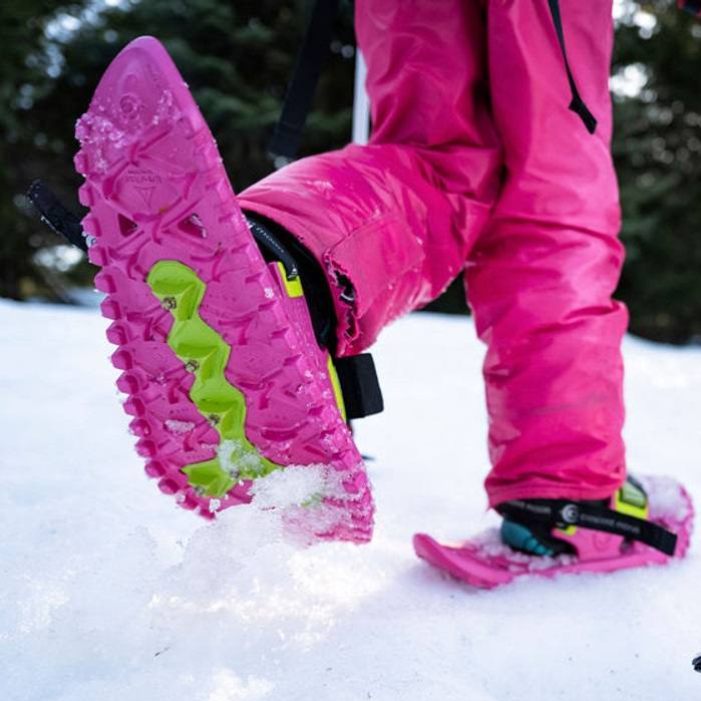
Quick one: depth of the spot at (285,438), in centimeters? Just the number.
101.7
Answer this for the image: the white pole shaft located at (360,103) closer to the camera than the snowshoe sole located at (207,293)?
no
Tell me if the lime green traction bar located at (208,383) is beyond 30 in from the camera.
yes
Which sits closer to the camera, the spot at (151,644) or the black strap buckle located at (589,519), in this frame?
spot at (151,644)
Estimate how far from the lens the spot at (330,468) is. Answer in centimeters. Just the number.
102.5
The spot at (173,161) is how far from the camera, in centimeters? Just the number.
94.3
